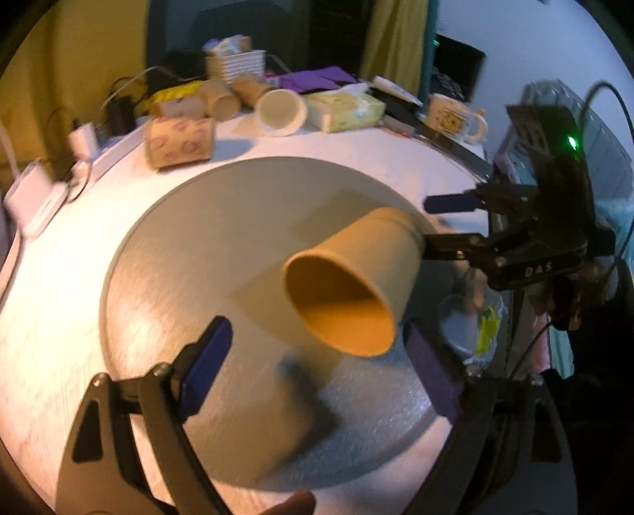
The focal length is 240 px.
[request] Do you have the mug in sight?
[reply] Yes
[request] Which is the closer of the two, the spot at [332, 288] or the spot at [385, 77]?
[reply] spot at [332, 288]
